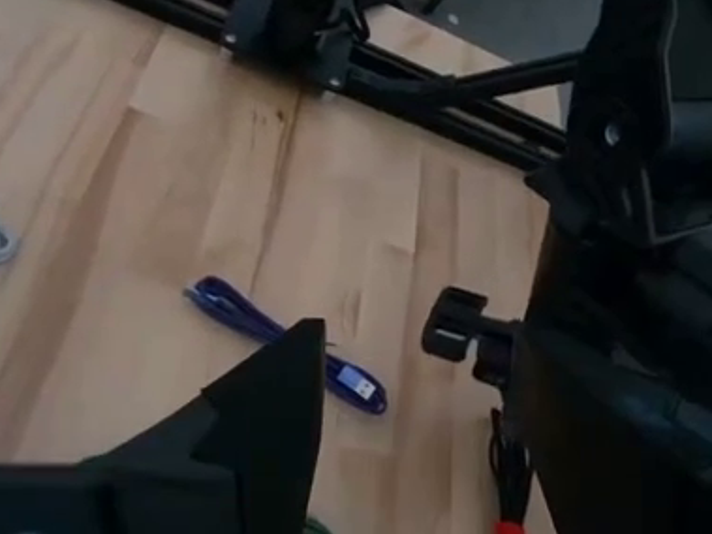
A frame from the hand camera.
<question>Checking: how far is the spot at (145, 68) from my camera right now? [centimeters] A rough figure will do. Say it as you would aloud.</question>
<answer>fifty-four centimetres</answer>
<question>Is the spot at (21, 168) nearer to the point the photo was taken from than the spot at (286, 157)?</question>
<answer>yes</answer>
<question>What's the camera depth reading for the spot at (15, 96)? [centimeters] A rough figure will do. Say it as you would aloud.</question>
<answer>forty-eight centimetres</answer>
